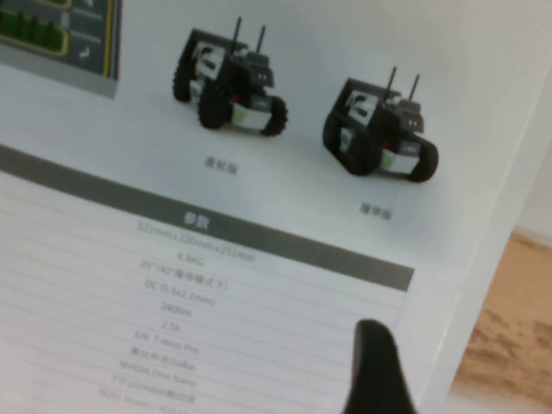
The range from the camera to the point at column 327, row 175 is 15.2 cm.
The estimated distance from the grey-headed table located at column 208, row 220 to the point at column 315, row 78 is 5.1 cm.
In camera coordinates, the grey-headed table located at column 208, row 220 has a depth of 15.6 cm.
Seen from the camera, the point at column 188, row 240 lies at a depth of 15.8 cm.
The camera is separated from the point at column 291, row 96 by 14.8 cm.
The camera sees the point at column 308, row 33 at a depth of 14.5 cm.
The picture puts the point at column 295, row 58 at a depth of 14.6 cm.
